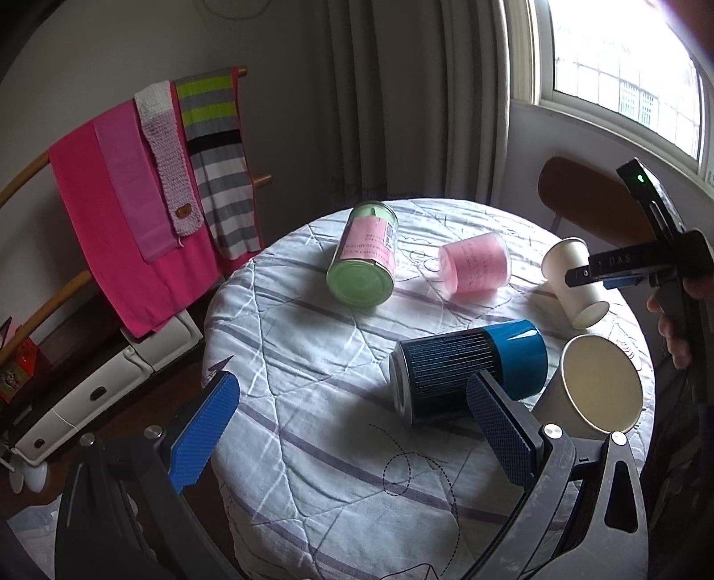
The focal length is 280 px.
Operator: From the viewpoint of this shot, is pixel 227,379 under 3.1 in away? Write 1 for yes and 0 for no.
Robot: 0
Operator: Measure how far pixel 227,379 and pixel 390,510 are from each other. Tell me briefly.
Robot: About 5.4 in apart.
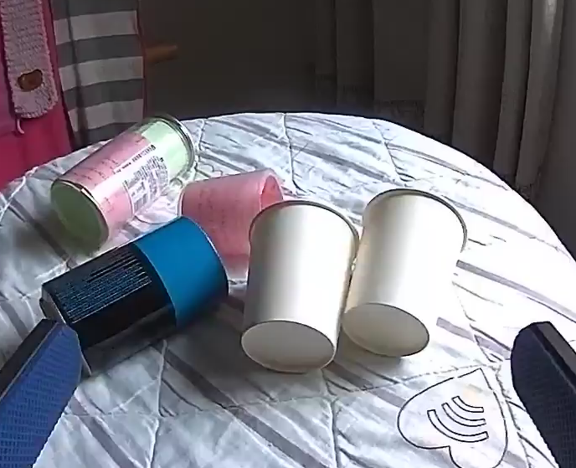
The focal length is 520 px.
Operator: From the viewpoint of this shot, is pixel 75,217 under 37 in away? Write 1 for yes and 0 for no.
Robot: 1
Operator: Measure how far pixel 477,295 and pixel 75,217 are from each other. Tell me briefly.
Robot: About 12.4 in apart.
